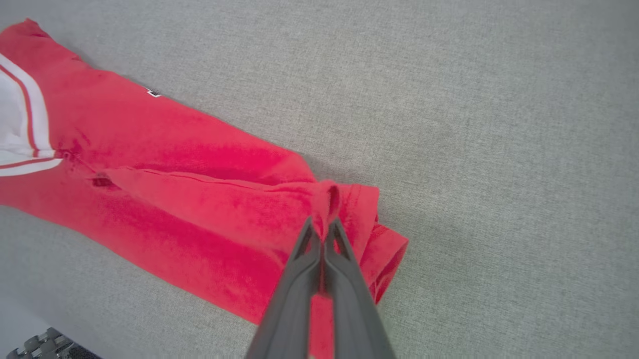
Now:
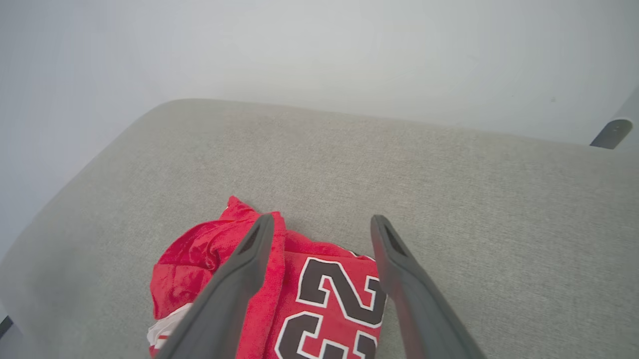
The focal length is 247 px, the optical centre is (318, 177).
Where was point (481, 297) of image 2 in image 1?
[368, 127]
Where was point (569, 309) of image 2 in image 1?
[459, 131]
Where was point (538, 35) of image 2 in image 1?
out of view
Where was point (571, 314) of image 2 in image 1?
[460, 135]
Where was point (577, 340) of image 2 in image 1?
[461, 160]
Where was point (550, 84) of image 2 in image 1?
out of view
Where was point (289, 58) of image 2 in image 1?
out of view
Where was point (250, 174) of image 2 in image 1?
[116, 24]
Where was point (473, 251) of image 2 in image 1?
[367, 80]
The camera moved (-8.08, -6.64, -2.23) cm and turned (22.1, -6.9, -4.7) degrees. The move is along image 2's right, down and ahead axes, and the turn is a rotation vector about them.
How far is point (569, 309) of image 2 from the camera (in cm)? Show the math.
Match in image 1: (459, 131)
Lens distortion: too large to triangulate
Depth by eye ≈ 19.6 cm
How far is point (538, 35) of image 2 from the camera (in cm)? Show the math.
Match in image 1: out of view, so can't triangulate
Depth by eye ≈ 36.3 cm
